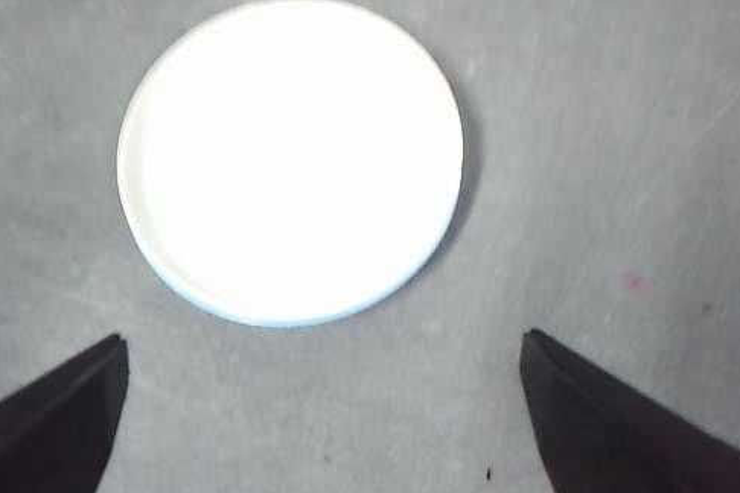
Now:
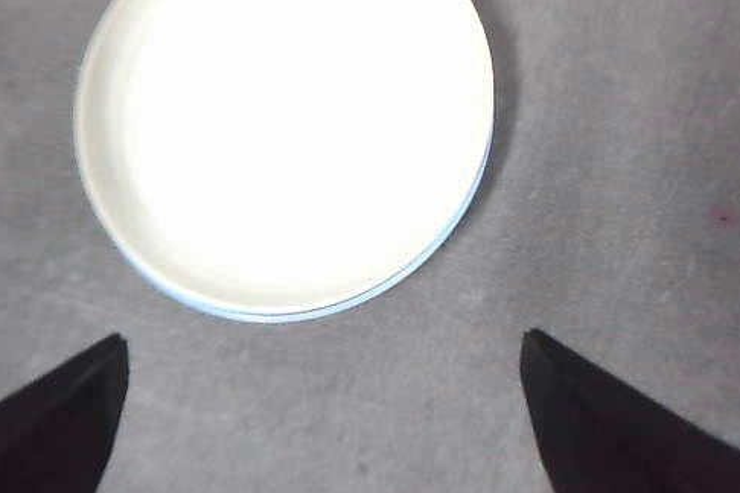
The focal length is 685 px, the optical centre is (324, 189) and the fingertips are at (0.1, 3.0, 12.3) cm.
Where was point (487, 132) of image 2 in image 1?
[454, 193]
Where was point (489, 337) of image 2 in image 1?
[442, 358]
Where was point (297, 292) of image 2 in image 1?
[285, 308]
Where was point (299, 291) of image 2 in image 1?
[286, 307]
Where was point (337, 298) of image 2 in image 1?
[320, 314]
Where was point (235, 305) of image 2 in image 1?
[234, 309]
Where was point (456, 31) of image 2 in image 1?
[436, 112]
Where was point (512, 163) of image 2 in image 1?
[470, 224]
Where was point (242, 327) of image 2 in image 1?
[236, 331]
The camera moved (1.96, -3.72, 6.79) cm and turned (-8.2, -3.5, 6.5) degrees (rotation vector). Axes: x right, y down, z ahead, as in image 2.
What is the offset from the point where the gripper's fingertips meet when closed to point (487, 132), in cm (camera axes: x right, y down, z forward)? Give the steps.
Same point in image 1: (454, 193)
Lens distortion: small
Corrected for the turn = (454, 193) rotated by (8.2, 3.5, -6.5) degrees = (494, 76)
Shift in y = 76 - 132 = -56 px
Pixels from centre = 76 - 189 = -113 px
Depth = (focal length × move down - pixels from centre × move ahead) / shift = (685 × (-3.72) - (-113) × 6.79) / (-56) = (-2548.2 - (-767.27)) / (-56) = -1780.93 / (-56) = 31.8 cm
Right of the camera = (x - centre x) × depth / focal length = (487 - 324) × 31.8 / 685 = 7.6 cm
Down from the camera = (y - centre y) × depth / focal length = (132 - 189) × 31.8 / 685 = -2.6 cm
Offset = (right, down, depth) - fingertips = (7.6, -2.6, 31.8) - (0.1, 3.0, 12.3) = (7.5, -5.6, 19.5) cm
Between the fingers? no
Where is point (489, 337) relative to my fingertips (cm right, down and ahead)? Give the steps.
Same point in image 1: (442, 358)
Lens distortion: small
Corrected for the turn = (442, 358) rotated by (8.2, 3.5, -6.5) degrees = (495, 242)
Shift in y = 242 - 337 = -95 px
Pixels from centre = 242 - 189 = 53 px
Depth = (focal length × move down - pixels from centre × move ahead) / shift = (685 × (-3.72) - 53 × 6.79) / (-95) = (-2548.2 - 359.87) / (-95) = -2908.07 / (-95) = 30.6 cm
Right of the camera = (x - centre x) × depth / focal length = (489 - 324) × 30.6 / 685 = 7.4 cm
Down from the camera = (y - centre y) × depth / focal length = (337 - 189) × 30.6 / 685 = 6.6 cm
Offset = (right, down, depth) - fingertips = (7.4, 6.6, 30.6) - (0.1, 3.0, 12.3) = (7.3, 3.6, 18.3) cm
Between the fingers? no
